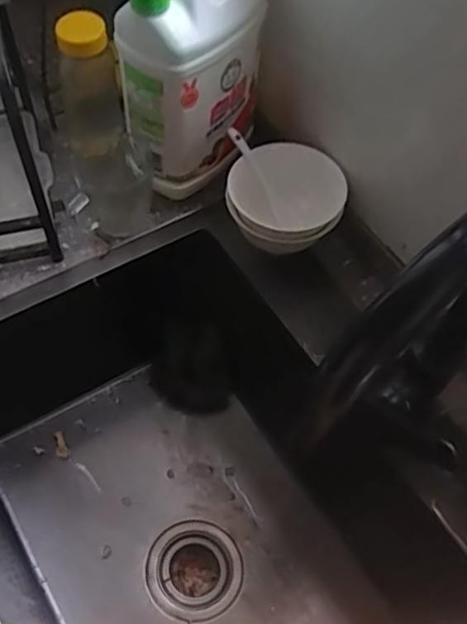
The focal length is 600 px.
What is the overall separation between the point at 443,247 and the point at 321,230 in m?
0.345

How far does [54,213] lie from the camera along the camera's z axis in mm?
641

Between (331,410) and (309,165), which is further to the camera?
(309,165)

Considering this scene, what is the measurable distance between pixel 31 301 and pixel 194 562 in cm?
36.0

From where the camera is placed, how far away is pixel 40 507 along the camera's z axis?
69.0 centimetres

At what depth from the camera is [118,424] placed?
758 millimetres

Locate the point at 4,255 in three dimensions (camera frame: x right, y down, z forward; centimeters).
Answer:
(-23.4, -5.7, 60.6)

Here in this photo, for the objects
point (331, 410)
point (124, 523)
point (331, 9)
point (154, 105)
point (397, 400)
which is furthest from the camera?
point (124, 523)

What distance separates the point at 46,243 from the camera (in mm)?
612

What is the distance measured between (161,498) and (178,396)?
0.130 m

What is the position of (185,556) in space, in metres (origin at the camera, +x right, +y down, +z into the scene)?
(-0.058, 0.294, 0.692)

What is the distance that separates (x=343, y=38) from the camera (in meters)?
0.645

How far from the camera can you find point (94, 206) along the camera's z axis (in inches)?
24.56

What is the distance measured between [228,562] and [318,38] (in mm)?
584

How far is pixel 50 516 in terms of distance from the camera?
26.99 inches

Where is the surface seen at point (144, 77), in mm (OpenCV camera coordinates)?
(-81, -208, 554)

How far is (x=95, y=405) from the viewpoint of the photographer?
760 millimetres

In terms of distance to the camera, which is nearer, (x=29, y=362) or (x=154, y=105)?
(x=154, y=105)

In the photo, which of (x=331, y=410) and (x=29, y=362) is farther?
(x=29, y=362)

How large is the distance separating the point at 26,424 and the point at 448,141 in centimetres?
56.5

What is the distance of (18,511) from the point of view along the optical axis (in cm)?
68.3

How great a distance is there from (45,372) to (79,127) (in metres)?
0.284

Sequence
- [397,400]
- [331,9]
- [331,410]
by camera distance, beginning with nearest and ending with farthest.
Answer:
[331,410]
[397,400]
[331,9]
